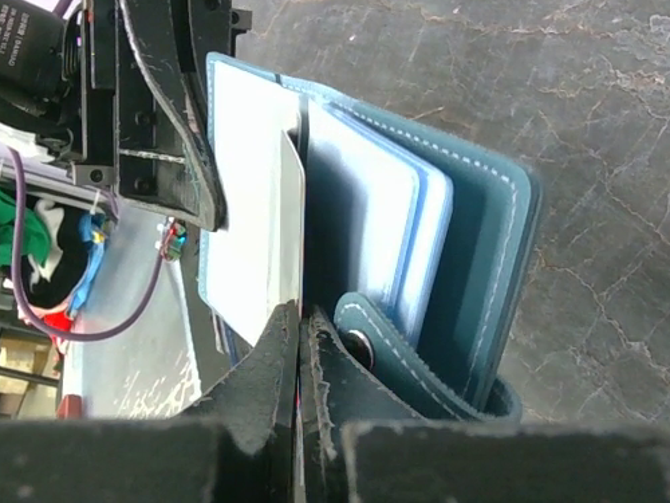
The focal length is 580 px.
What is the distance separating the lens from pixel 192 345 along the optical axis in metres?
0.50

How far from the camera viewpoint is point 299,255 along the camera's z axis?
147mm

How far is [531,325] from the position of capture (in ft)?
0.75

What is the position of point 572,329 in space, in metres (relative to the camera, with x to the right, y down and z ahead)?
(0.085, 0.028, 0.212)

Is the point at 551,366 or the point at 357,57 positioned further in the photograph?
the point at 357,57

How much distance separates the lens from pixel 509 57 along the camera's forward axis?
0.27 m

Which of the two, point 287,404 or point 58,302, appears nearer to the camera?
point 287,404

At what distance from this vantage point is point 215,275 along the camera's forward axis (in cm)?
22.5

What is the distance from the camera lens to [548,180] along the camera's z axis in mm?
236

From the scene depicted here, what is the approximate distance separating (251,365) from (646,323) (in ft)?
0.48

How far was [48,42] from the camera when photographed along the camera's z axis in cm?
30.5

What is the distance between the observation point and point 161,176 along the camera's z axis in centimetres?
26.0

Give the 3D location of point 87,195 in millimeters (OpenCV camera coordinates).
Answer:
(-386, -88, 884)

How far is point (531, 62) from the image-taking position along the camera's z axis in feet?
0.85

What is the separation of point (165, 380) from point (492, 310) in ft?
1.57

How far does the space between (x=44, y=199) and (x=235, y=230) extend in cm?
78.0

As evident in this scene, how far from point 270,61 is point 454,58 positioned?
0.841ft

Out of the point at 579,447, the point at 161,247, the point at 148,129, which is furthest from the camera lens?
the point at 161,247

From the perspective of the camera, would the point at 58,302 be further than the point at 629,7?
Yes

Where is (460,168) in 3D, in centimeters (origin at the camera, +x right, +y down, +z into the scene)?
(2.4, -1.6, 11.5)

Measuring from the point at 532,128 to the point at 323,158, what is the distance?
0.446 feet

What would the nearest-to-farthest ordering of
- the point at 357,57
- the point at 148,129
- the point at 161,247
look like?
the point at 148,129
the point at 357,57
the point at 161,247
